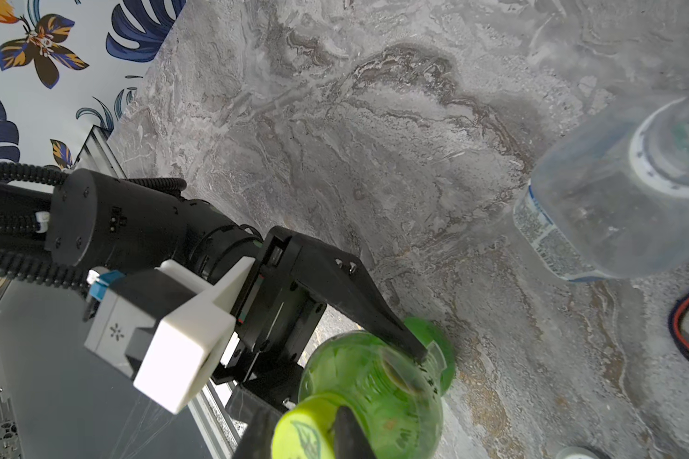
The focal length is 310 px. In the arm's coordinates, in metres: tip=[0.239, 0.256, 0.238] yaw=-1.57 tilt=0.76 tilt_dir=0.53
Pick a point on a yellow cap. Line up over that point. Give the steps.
Yellow cap: pixel (304, 458)
Spot straight below the gripper: (315, 419)
Error right in the picture ~ -0.004 m
Error up in the picture ~ -0.012 m
Picture right, in the arm's axes = (cos(yaw), sin(yaw)) = (cos(-1.57), sin(-1.57)) = (0.001, -1.000)
Picture up, in the arm's axes = (-sin(yaw), cos(yaw)) = (1.000, 0.001)
Move = error right * picture right + error up * picture up = -0.004 * (0.001, -1.000) + (-0.012) * (1.000, 0.001) = (-0.012, 0.004) m
Goal = tip + move = (0.239, 0.256) + (-0.012, 0.004) = (0.227, 0.260) m
Distance to move = sqrt((-0.012)**2 + 0.004**2) = 0.013 m
Lined up before the move (within 0.02 m)? 0.013 < 0.02, so yes
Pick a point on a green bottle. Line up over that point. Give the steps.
Green bottle: pixel (360, 374)
Spot straight below the gripper: (315, 419)
Error right in the picture ~ 0.005 m
Error up in the picture ~ 0.007 m
Picture right, in the arm's axes = (cos(yaw), sin(yaw)) = (cos(-1.57), sin(-1.57)) = (0.001, -1.000)
Picture up, in the arm's axes = (-sin(yaw), cos(yaw)) = (1.000, 0.001)
Move = error right * picture right + error up * picture up = 0.005 * (0.001, -1.000) + 0.007 * (1.000, 0.001) = (0.007, -0.005) m
Goal = tip + move = (0.239, 0.256) + (0.007, -0.005) = (0.246, 0.251) m
Distance to move = sqrt(0.007**2 + (-0.005)**2) = 0.009 m
Lined up before the move (within 0.02 m)? 0.009 < 0.02, so yes
